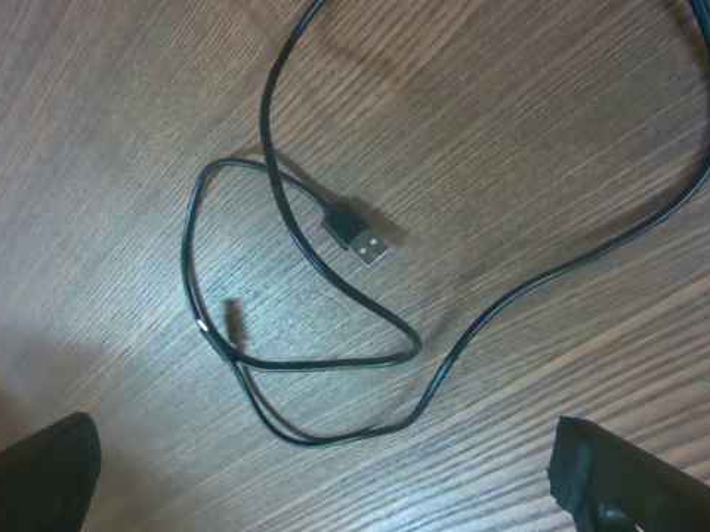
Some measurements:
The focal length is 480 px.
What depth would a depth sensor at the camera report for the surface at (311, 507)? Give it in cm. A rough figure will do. The depth is 25cm.
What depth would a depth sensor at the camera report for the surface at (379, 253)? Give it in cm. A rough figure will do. The depth is 19cm.
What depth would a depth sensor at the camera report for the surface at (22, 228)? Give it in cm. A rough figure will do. The depth is 28cm.
